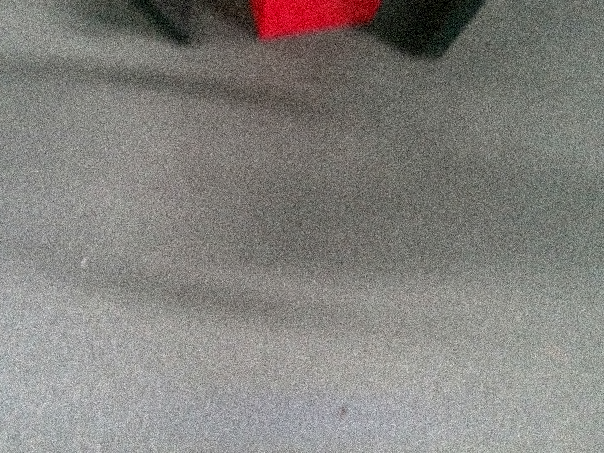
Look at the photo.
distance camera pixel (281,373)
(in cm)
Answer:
About 12.8 cm
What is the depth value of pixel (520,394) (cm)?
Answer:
About 13.5 cm
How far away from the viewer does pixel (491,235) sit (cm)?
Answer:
About 14.1 cm
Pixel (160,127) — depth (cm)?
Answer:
About 13.3 cm
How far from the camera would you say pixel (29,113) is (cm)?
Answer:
About 12.8 cm
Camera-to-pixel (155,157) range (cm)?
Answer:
About 13.1 cm
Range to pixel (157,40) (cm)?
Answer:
About 13.6 cm
